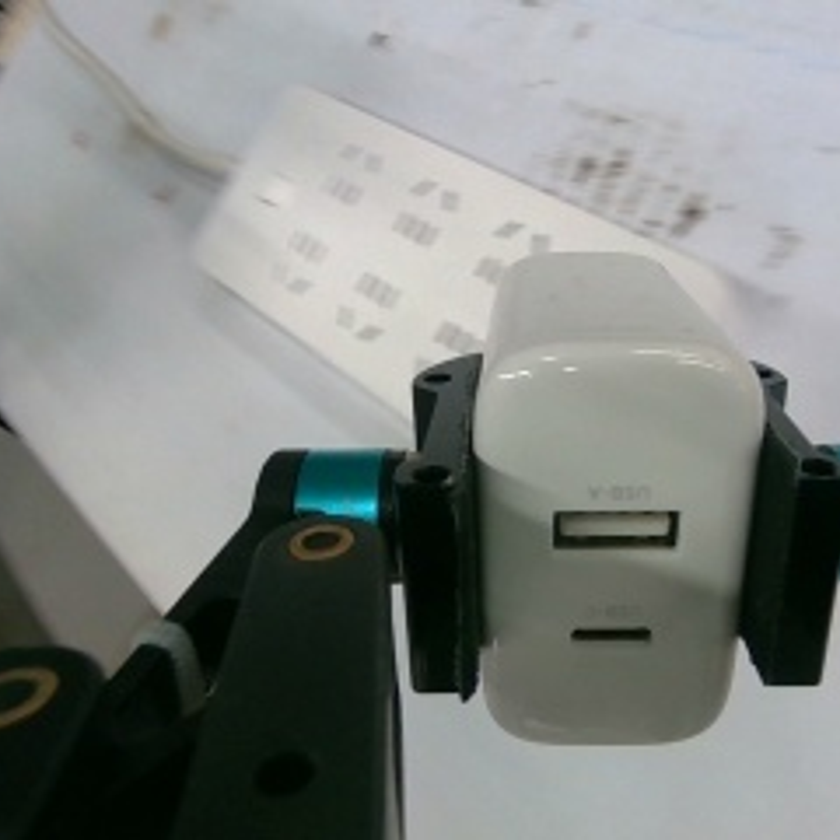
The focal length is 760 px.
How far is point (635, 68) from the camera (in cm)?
27.5
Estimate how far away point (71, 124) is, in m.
0.437
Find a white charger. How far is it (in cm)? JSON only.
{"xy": [617, 425], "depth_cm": 8.5}
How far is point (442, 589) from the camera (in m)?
0.084
